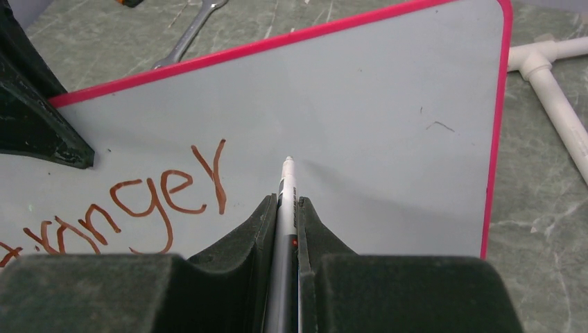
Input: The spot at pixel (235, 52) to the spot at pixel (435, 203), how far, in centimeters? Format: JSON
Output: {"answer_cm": 18.8}
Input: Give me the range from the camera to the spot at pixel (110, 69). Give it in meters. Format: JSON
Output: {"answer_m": 0.519}
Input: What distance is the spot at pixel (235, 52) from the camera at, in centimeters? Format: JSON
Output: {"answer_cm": 17.2}
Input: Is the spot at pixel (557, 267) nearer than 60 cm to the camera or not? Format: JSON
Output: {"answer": true}
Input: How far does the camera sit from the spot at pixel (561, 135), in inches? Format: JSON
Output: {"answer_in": 15.4}
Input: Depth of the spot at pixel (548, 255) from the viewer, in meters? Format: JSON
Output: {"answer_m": 0.347}
